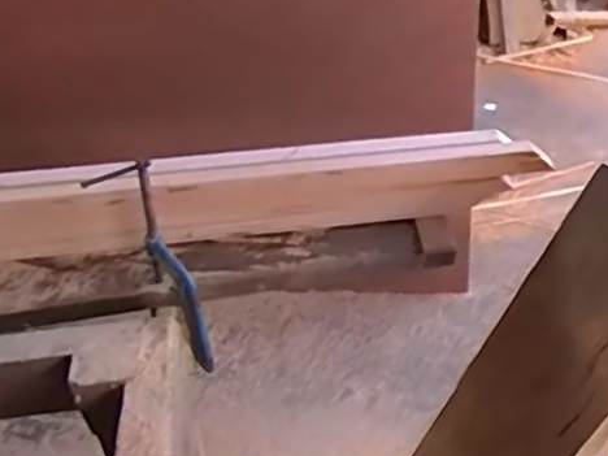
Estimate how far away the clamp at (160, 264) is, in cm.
115.7
